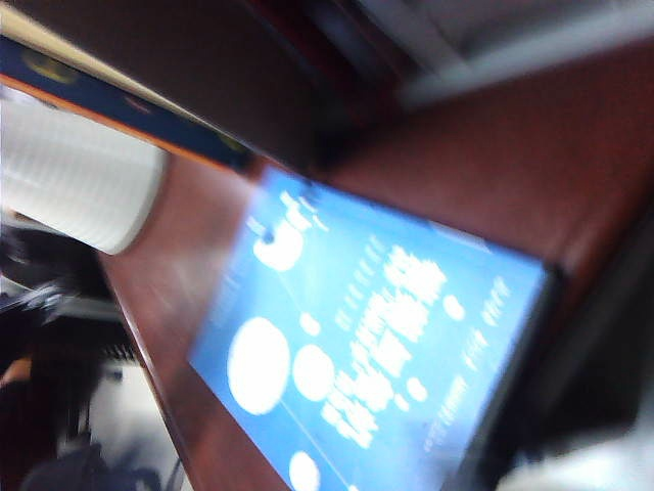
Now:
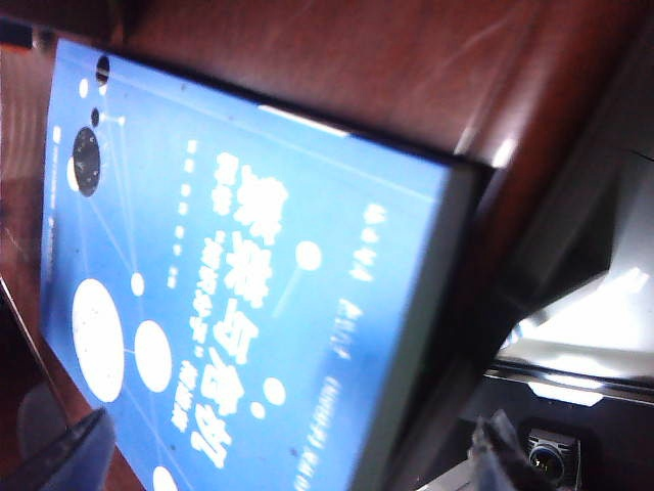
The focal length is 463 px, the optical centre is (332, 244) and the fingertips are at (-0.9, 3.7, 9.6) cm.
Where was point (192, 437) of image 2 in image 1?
[341, 428]
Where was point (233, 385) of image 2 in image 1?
[385, 391]
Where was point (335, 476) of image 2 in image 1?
[459, 439]
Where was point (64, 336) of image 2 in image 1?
[217, 361]
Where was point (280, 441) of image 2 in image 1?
[417, 423]
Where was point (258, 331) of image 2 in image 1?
[408, 353]
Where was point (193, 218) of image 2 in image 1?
[365, 280]
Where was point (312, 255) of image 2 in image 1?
[454, 306]
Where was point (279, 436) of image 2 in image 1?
[418, 420]
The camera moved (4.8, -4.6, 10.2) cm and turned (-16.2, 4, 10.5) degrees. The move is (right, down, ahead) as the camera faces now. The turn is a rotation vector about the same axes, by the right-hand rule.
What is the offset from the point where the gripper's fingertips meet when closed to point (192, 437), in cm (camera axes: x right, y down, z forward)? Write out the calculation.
In image 1: (341, 428)
Lens distortion: small
Without the rotation = (341, 428) rotated by (16.2, -4, -10.5) degrees = (329, 287)
Shift in y = 287 − 437 = -150 px
Pixels from centre = 287 − 244 = 43 px
Depth = (focal length × move down − pixels from centre × move ahead) ÷ shift = (463 × (-4.6) − 43 × 10.2) ÷ (-150) = (-2129.8 − 438.6) ÷ (-150) = -2568.4 ÷ (-150) = 17.1 cm
Right of the camera = (x − centre x) × depth ÷ focal length = (192 − 332) × 17.1 ÷ 463 = -5.2 cm
Down from the camera = (y − centre y) × depth ÷ focal length = (437 − 244) × 17.1 ÷ 463 = 7.1 cm
Offset = (right, down, depth) − fingertips = (-5.2, 7.1, 17.1) − (-0.9, 3.7, 9.6) = (-4.3, 3.4, 7.5) cm
If I closed now, would that point be between the fingertips? no
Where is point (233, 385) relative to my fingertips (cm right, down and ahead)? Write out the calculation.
In image 1: (385, 391)
Lens distortion: small
Without the rotation = (385, 391) rotated by (16.2, -4, -10.5) degrees = (364, 247)
Shift in y = 247 − 385 = -138 px
Pixels from centre = 247 − 244 = 3 px
Depth = (focal length × move down − pixels from centre × move ahead) ÷ shift = (463 × (-4.6) − 3 × 10.2) ÷ (-138) = (-2129.8 − 30.6) ÷ (-138) = -2160.4 ÷ (-138) = 15.7 cm
Right of the camera = (x − centre x) × depth ÷ focal length = (233 − 332) × 15.7 ÷ 463 = -3.4 cm
Down from the camera = (y − centre y) × depth ÷ focal length = (385 − 244) × 15.7 ÷ 463 = 4.8 cm
Offset = (right, down, depth) − fingertips = (-3.4, 4.8, 15.7) − (-0.9, 3.7, 9.6) = (-2.5, 1.1, 6.1) cm
If I closed now, would that point be between the fingertips? no
